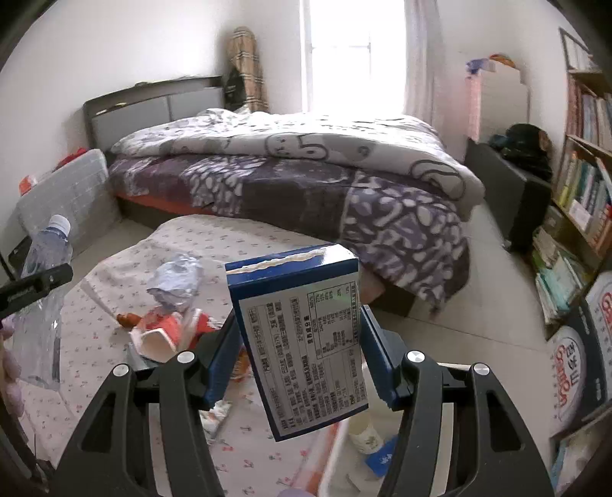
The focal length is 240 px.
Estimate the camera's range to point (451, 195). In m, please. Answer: 0.470m.
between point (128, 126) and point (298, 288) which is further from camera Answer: Point (128, 126).
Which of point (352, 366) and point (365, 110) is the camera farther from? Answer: Point (365, 110).
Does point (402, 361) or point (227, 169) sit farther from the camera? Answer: Point (227, 169).
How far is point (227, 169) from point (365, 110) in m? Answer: 2.138m.
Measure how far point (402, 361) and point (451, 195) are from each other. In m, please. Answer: 0.545m.
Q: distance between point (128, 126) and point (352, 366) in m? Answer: 2.032m.
